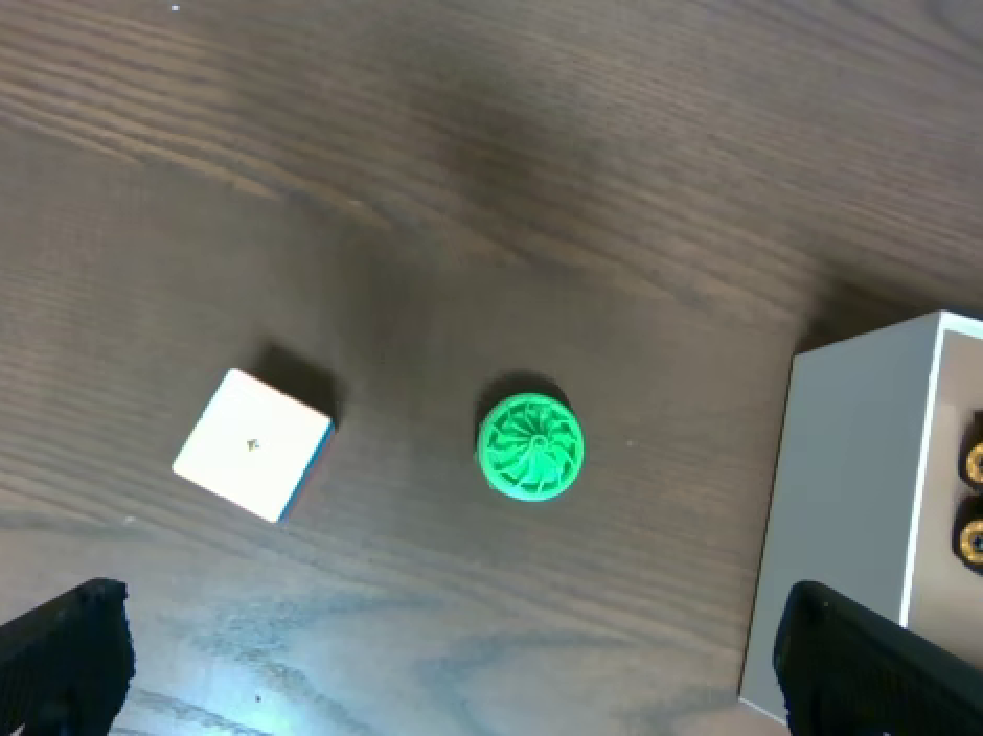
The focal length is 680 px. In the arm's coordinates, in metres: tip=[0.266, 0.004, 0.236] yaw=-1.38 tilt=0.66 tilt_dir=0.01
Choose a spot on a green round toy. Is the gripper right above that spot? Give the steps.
Green round toy: at (530, 438)
Spot straight below the gripper: (373, 538)
Gap right in the picture ≈ 0.073 m
Gap up in the picture ≈ 0.049 m
Picture right, in the arm's axes = (cos(yaw), sin(yaw)) = (cos(-1.38), sin(-1.38)) = (0.190, -0.982)
Picture up, in the arm's axes = (-sin(yaw), cos(yaw)) = (0.982, 0.190)
Move = gap right × picture right + gap up × picture up = 0.073 × (0.190, -0.982) + 0.049 × (0.982, 0.190) = (0.062, -0.062) m
Goal = tip + move = (0.266, 0.004) + (0.062, -0.062) = (0.328, -0.058) m
Distance to move = √(0.062² + (-0.062)²) = 0.088 m
Lined up (within 0.02 m)? 0.088 ≥ 0.02, so no
